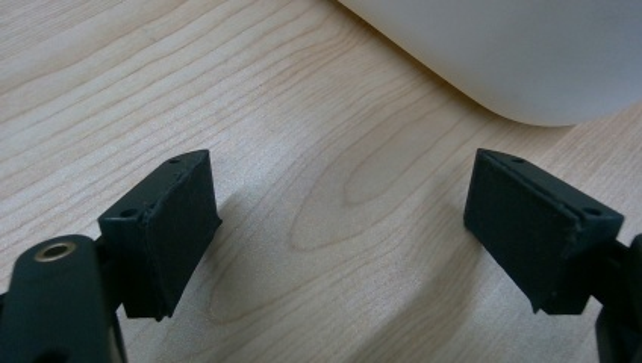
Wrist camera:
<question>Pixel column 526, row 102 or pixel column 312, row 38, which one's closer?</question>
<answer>Pixel column 526, row 102</answer>
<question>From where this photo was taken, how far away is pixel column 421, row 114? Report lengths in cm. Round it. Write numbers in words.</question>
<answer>Thirteen centimetres</answer>
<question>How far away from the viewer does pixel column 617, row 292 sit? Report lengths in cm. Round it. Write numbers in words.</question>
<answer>Six centimetres</answer>
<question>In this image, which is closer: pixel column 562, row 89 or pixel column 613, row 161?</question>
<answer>Pixel column 562, row 89</answer>
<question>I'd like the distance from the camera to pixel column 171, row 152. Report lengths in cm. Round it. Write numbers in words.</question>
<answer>Twelve centimetres</answer>
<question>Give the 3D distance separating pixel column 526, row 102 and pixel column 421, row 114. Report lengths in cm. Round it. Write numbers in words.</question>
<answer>Three centimetres</answer>
